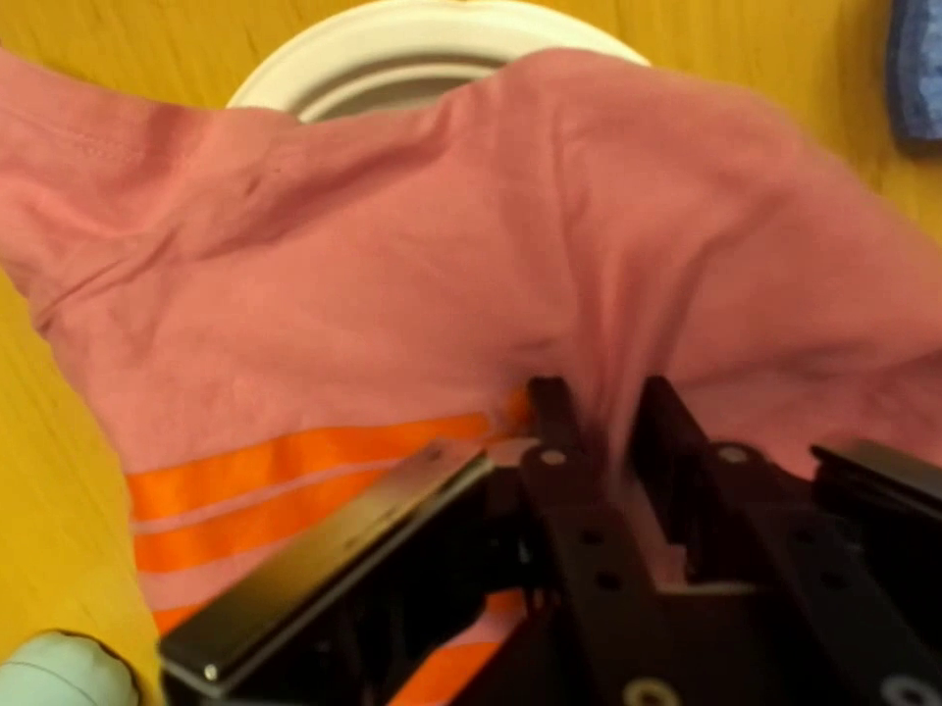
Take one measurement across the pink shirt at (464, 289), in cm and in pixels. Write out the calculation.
Actual size ≈ 22.5 cm
Endpoints: (42, 333), (932, 242)
Size in the image = √((932 - 42)² + (333 - 242)²) = 895 px
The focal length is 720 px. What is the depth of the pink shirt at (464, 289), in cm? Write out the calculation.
Distance from the camera = focal length · actual size / size in the image = 720 · 22.5 / 895 = 18.1 cm
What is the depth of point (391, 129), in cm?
17.6
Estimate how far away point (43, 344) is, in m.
0.29
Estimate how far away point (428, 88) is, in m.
0.19
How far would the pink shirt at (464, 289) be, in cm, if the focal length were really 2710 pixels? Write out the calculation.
Distance from the camera = focal length · actual size / size in the image = 2710 · 22.5 / 895 = 68.1 cm
